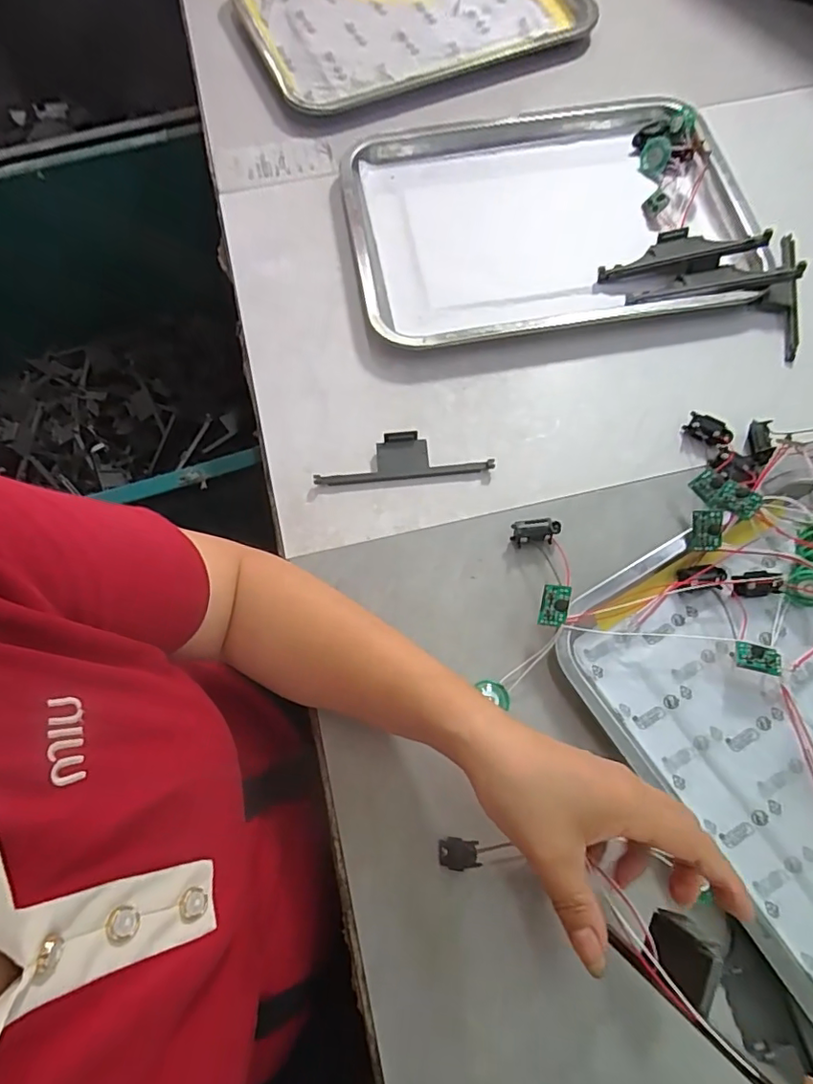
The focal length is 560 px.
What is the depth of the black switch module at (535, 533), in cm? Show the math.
Opposite edges: (510, 535), (561, 529)
Physical size ≈ 3.8 cm
Size in the image = sqrt((561 - 510)^2 + (535 - 529)^2) = 51 px
Distance = focal length * physical size / size in the image = 560 * 3.8 / 51 = 41.7 cm
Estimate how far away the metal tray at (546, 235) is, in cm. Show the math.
Opposite edges: (354, 251), (739, 193)
Physical size ≈ 35.6 cm
Size in the image = sqrt((739 - 354)^2 + (251 - 193)^2) = 389 px
Distance = focal length * physical size / size in the image = 560 * 35.6 / 389 = 51.2 cm
